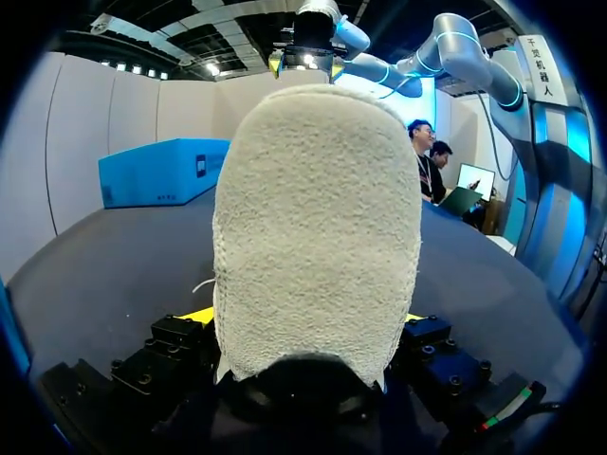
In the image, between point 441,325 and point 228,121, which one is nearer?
point 441,325

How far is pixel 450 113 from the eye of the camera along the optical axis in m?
1.63

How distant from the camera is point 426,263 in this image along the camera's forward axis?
206 millimetres

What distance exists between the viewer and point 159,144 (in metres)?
0.30

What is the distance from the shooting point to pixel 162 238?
230 mm

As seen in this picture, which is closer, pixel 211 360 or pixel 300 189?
pixel 300 189

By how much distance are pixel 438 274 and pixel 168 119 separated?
2.76 meters

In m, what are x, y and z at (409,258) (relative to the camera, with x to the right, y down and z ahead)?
(0.031, 0.008, 0.053)

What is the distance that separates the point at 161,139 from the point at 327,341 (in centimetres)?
269.0

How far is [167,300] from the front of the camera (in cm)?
13.1

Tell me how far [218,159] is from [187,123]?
7.130 feet

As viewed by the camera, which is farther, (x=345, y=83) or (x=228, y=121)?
(x=228, y=121)

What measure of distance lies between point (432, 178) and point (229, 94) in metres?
2.49

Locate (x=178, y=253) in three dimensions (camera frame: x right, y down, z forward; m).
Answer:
(-0.142, 0.025, 0.200)

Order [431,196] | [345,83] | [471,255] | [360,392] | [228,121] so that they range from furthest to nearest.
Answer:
[228,121]
[345,83]
[431,196]
[471,255]
[360,392]

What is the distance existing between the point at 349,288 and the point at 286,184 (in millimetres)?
31

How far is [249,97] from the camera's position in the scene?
2024 millimetres

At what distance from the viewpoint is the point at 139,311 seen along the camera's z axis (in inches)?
4.44

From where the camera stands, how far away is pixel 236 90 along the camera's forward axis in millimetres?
2002

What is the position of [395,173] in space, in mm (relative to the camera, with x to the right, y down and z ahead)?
(25, -15, 47)

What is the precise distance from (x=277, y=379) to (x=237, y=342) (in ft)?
0.06

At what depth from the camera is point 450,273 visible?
0.18m

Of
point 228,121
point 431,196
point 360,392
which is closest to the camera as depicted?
point 360,392
